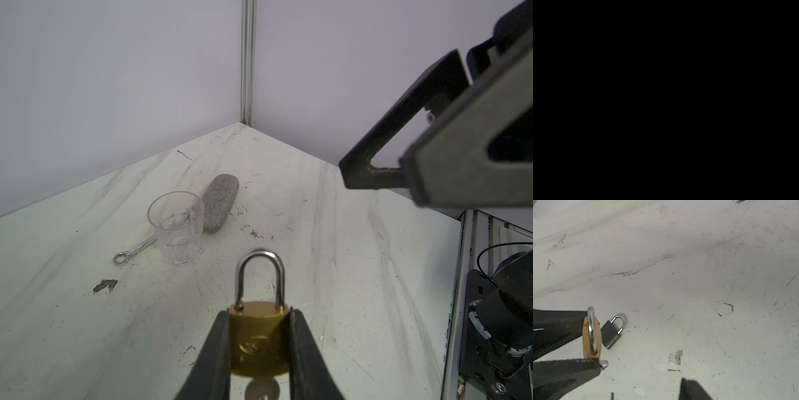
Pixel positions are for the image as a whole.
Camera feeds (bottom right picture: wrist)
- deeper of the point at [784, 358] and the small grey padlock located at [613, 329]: The small grey padlock located at [613, 329]
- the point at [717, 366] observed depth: 38 cm
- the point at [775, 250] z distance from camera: 39 cm
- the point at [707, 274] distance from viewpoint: 41 cm
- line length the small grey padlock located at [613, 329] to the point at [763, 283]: 22 cm
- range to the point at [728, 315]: 39 cm
